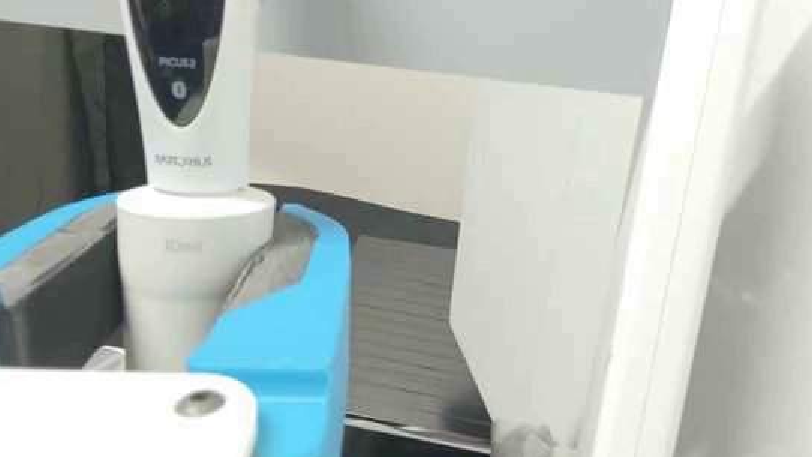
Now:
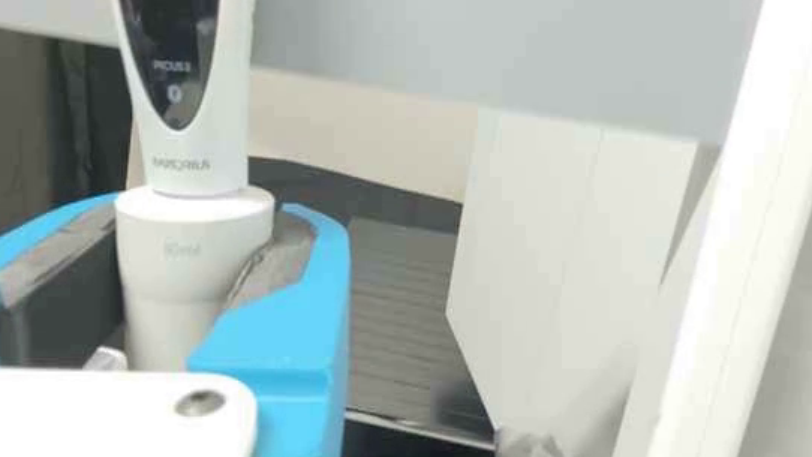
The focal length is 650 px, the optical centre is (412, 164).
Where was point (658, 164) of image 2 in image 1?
[628, 145]
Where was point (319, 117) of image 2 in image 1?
[330, 143]
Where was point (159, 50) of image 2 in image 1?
moved
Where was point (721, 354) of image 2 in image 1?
[662, 291]
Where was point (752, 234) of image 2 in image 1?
[683, 176]
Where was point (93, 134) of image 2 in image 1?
[112, 165]
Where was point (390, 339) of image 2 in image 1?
[395, 349]
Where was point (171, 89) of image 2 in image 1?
moved
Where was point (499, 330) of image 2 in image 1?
[497, 329]
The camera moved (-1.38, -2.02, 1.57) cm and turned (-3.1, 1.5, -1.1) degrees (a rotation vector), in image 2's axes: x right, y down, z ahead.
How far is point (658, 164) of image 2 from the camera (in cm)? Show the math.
In image 1: (628, 145)
Lens distortion: small
With the camera's turn undone = (628, 145) rotated by (3.1, -1.5, 1.1) degrees = (611, 114)
Shift in y = 114 - 164 = -50 px
Pixels from centre = 114 - 164 = -50 px
Depth = (focal length × move down - pixels from centre × move ahead) / shift = (650 × (-2.02) - (-50) × 1.57) / (-50) = (-1313 - (-78.5)) / (-50) = -1234.5 / (-50) = 24.7 cm
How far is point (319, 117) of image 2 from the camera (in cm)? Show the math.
In image 1: (330, 143)
Lens distortion: small
With the camera's turn undone = (330, 143) rotated by (3.1, -1.5, 1.1) degrees = (313, 106)
Shift in y = 106 - 117 = -11 px
Pixels from centre = 106 - 164 = -58 px
Depth = (focal length × move down - pixels from centre × move ahead) / shift = (650 × (-2.02) - (-58) × 1.57) / (-11) = (-1313 - (-91.06)) / (-11) = -1221.94 / (-11) = 111.1 cm
